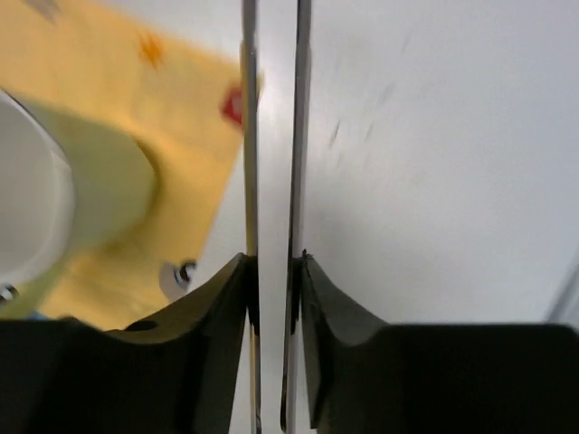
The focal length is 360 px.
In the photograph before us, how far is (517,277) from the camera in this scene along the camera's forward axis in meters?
0.25

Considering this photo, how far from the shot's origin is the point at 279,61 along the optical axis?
0.777 ft

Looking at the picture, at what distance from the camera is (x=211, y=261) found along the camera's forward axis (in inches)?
10.12

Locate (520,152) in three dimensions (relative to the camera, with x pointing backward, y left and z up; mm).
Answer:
(-240, -158, 48)

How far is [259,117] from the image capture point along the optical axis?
0.24m

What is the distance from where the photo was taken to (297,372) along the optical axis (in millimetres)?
268

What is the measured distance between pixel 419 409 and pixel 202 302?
0.07 meters

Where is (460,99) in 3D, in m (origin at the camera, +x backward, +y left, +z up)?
(-0.236, -0.115, 0.083)

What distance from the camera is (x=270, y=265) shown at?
10.07 inches

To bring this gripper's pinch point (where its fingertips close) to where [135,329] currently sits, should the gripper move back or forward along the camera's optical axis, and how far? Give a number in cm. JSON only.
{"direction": "back", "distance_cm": 8.1}

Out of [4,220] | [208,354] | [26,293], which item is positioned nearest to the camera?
[208,354]

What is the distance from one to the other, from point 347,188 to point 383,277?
0.225ft

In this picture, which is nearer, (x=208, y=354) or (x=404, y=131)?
(x=208, y=354)

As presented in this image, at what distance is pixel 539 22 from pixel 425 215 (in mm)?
144

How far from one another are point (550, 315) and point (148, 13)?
352mm

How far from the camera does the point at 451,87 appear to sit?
23.6cm

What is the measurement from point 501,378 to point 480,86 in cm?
25.4

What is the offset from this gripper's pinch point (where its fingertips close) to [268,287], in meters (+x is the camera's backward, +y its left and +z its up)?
(-0.109, 0.009, -0.030)

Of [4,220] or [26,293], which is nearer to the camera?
[4,220]

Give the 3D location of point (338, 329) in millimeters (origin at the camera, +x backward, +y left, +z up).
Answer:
(-72, -10, -22)

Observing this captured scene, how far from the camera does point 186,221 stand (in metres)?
0.25

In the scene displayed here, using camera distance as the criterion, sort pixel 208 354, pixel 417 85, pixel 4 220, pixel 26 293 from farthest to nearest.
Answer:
pixel 26 293 > pixel 417 85 > pixel 4 220 > pixel 208 354

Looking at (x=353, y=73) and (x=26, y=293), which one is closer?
(x=353, y=73)

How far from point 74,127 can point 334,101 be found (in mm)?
156

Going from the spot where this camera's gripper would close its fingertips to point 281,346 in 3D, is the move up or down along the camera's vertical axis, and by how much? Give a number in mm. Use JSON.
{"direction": "down", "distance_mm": 77}

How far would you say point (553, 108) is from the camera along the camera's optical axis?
23.5 cm

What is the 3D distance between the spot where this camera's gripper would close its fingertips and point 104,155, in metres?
0.10
